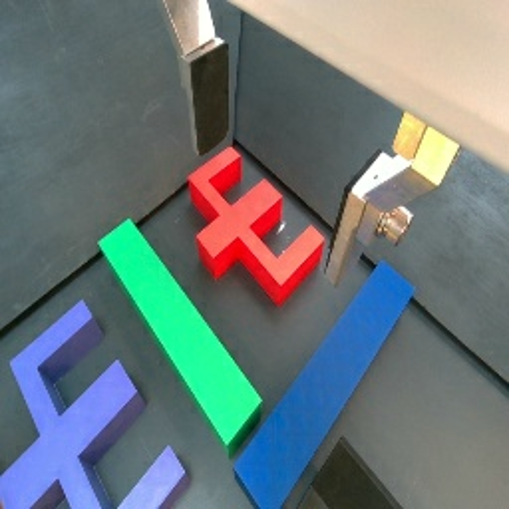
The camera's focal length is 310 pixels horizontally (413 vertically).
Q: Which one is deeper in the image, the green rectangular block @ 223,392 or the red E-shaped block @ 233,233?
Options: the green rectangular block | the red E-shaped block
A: the red E-shaped block
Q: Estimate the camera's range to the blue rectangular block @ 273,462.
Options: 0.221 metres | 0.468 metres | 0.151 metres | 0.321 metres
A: 0.221 metres
